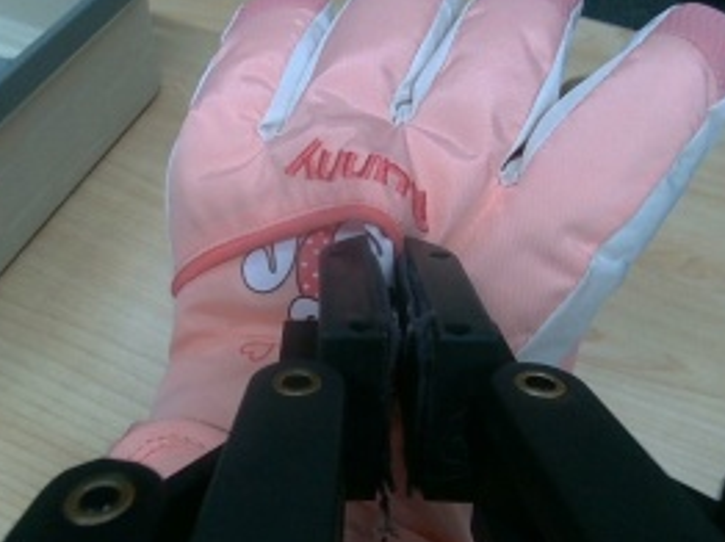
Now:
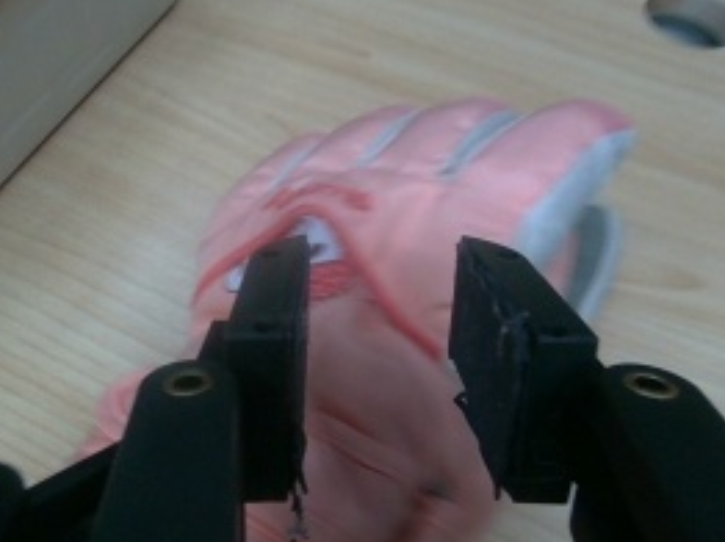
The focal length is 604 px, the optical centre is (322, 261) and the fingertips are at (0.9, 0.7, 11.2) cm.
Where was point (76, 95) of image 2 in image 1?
[70, 184]
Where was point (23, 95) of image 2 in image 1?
[28, 189]
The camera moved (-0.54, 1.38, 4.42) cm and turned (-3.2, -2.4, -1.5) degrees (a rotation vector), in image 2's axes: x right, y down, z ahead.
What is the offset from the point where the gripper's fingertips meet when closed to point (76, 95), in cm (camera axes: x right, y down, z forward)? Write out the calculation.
In image 1: (70, 184)
Lens distortion: small
With the camera's turn undone = (70, 184) rotated by (3.2, 2.4, 1.5) degrees = (100, 145)
Shift in y = 145 - 95 = 50 px
Pixels from centre = 145 - 261 = -116 px
Depth = (focal length * move down - pixels from centre * move ahead) / shift = (604 * 1.38 - (-116) * 4.42) / 50 = (833.52 - (-512.72)) / 50 = 1346.24 / 50 = 26.9 cm
Right of the camera = (x - centre x) * depth / focal length = (76 - 322) * 26.9 / 604 = -11.0 cm
Down from the camera = (y - centre y) * depth / focal length = (95 - 261) * 26.9 / 604 = -7.4 cm
Offset = (right, down, depth) - fingertips = (-11.0, -7.4, 26.9) - (0.9, 0.7, 11.2) = (-11.9, -8.1, 15.7) cm
Between the fingers? no
